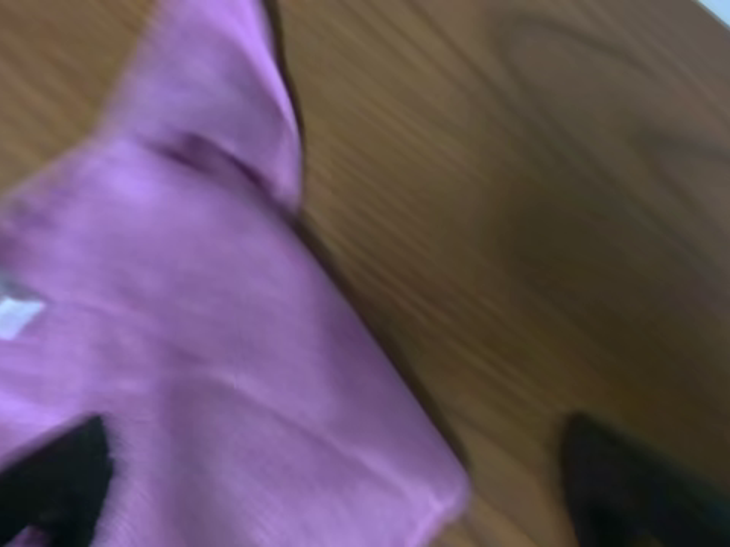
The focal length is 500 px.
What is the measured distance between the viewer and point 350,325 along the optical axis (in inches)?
9.44

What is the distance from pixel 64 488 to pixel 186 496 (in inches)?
6.04

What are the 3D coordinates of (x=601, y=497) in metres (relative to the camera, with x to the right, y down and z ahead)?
(0.039, 0.037, 0.084)

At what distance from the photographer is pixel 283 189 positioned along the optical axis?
0.241 meters

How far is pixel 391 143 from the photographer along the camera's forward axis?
259 mm

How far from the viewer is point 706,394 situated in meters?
0.286

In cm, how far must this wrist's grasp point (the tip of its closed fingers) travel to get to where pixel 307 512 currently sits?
15.0

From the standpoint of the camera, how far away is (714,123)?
1.036 ft

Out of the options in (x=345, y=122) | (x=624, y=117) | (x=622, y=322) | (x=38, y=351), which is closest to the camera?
(x=38, y=351)

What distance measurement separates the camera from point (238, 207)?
0.234m

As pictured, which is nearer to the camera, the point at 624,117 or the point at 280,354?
the point at 280,354

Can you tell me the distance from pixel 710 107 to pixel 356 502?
0.313 meters

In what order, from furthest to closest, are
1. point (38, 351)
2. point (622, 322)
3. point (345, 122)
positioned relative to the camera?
point (622, 322)
point (345, 122)
point (38, 351)

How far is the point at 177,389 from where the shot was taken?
0.216m

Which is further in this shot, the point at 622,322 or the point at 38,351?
the point at 622,322

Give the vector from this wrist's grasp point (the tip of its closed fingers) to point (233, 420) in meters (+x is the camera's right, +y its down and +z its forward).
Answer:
(-0.052, 0.032, 0.125)

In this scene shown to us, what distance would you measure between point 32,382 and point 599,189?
11.93 inches

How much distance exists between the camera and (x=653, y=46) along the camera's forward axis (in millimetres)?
313

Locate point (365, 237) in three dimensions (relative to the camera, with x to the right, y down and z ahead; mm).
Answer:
(0, -18, 248)

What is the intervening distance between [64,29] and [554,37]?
265 millimetres

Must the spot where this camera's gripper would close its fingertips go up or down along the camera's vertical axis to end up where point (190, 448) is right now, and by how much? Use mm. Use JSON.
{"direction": "down", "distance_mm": 44}

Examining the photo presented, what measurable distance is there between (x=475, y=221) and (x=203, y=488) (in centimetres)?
18.6

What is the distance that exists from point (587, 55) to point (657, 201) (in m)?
0.095

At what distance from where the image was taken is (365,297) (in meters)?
0.244

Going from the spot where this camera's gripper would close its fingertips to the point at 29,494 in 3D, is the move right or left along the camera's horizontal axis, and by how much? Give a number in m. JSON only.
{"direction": "left", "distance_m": 0.040}

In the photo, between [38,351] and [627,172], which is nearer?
[38,351]

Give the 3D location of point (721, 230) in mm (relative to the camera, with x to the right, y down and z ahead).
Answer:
(209, -26, 305)
